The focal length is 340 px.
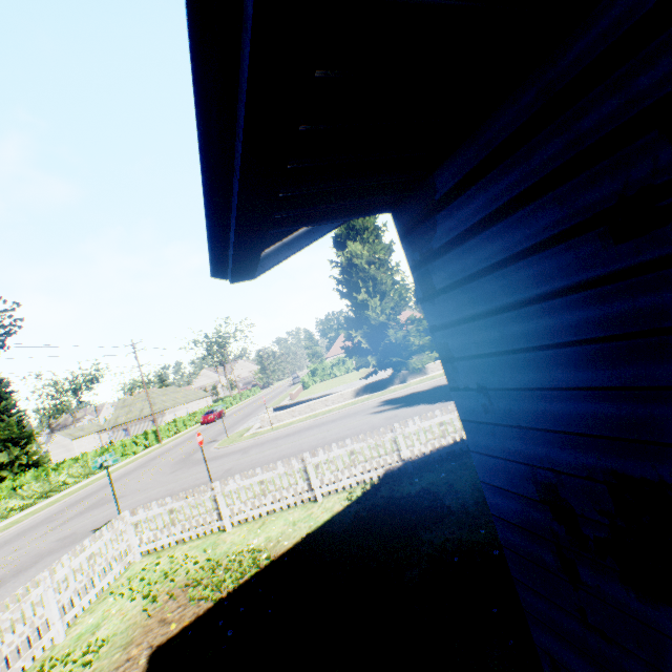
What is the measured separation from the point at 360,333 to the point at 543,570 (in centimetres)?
2172

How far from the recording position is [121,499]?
1644cm

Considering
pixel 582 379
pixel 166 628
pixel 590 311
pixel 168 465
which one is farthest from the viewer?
pixel 168 465

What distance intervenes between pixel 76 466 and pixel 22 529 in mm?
14581

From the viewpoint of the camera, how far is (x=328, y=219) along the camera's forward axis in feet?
7.54

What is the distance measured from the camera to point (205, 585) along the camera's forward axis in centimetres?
649

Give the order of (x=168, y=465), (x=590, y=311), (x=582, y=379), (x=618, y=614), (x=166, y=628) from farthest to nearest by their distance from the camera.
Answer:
(x=168, y=465)
(x=166, y=628)
(x=618, y=614)
(x=582, y=379)
(x=590, y=311)

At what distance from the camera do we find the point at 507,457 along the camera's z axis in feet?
6.97

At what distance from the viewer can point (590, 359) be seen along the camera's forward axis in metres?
1.50

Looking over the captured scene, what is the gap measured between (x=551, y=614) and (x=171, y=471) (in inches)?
828

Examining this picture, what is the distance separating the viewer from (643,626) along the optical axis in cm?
161

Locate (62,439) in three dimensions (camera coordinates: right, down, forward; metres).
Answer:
(-55.66, 21.05, 68.38)

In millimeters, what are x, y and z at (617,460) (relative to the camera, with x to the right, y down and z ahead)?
(1265, 558, 1508)

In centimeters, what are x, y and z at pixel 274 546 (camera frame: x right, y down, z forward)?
(-133, 455, 726)

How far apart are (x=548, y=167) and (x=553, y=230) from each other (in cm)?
26

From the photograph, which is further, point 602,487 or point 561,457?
point 561,457

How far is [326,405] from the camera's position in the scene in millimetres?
24203

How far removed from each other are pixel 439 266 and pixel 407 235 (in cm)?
37

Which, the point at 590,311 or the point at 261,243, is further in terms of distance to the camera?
the point at 261,243

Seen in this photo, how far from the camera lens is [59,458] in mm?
68188

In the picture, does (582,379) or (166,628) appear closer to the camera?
(582,379)

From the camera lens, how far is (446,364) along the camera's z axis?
243 centimetres

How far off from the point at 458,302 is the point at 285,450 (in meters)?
14.9
